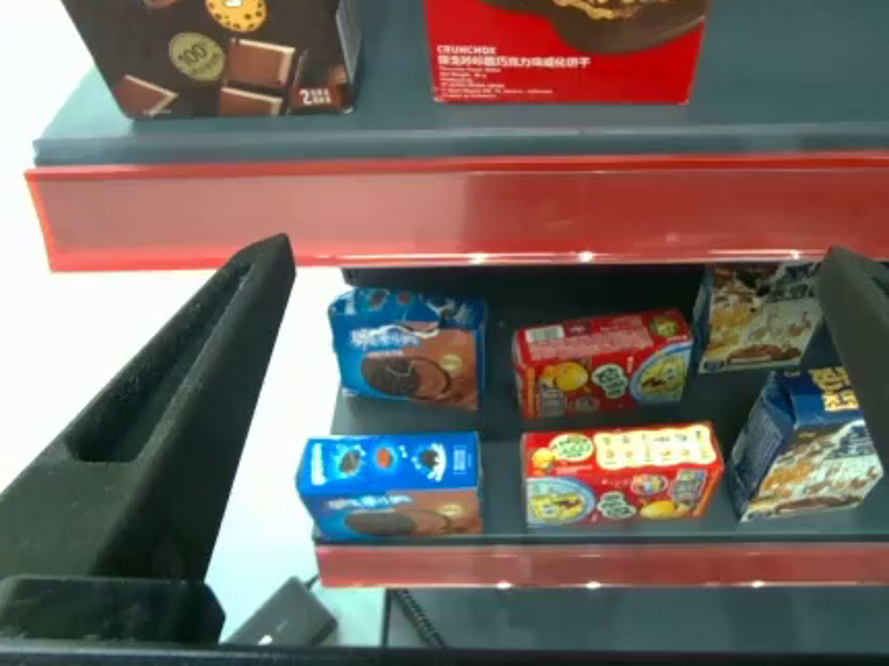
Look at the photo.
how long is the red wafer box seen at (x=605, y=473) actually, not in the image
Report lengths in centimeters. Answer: 13.4 cm
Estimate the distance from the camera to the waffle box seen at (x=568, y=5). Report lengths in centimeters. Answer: 19.9 cm
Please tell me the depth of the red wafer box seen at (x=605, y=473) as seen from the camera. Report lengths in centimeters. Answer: 45.7 cm
